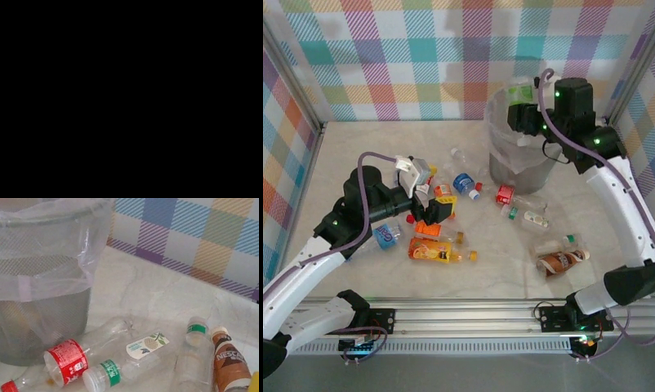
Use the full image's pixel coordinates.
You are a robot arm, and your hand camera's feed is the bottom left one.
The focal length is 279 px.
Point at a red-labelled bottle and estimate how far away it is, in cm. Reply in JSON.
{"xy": [69, 361], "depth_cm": 42.1}
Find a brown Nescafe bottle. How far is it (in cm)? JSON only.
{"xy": [229, 366], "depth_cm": 43.7}
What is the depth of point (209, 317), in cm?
61.0
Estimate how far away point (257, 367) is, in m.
0.511
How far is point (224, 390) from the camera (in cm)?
41.5
